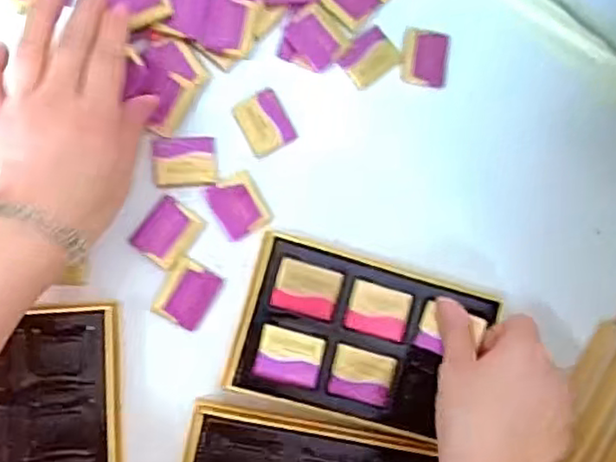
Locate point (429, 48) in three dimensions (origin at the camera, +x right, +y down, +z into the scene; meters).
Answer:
(0.089, -0.134, 0.484)

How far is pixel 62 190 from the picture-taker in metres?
0.36

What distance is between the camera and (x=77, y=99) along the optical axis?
1.219 ft

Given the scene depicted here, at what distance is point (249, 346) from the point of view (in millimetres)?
415

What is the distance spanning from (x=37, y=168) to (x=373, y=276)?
0.21 metres

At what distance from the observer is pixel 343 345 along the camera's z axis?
16.73 inches

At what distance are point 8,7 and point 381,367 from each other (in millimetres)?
339

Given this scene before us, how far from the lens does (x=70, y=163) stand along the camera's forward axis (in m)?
0.36

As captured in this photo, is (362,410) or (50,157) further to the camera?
(362,410)

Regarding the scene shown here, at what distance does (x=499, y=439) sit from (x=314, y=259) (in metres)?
0.15

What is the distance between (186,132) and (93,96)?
8.2cm

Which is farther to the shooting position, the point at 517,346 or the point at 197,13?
the point at 197,13

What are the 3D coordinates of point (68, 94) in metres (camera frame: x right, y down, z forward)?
(-0.133, -0.076, 0.372)

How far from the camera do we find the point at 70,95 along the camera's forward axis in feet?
1.22

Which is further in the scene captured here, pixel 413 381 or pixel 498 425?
pixel 413 381

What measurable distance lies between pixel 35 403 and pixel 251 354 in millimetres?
128

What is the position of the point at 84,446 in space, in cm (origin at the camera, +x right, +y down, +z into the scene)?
(-13.1, 12.7, 39.3)

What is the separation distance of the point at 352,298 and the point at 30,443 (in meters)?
0.21

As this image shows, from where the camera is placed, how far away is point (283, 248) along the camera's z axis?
422 mm

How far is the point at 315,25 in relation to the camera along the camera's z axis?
18.07 inches

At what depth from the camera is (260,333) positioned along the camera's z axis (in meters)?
0.42
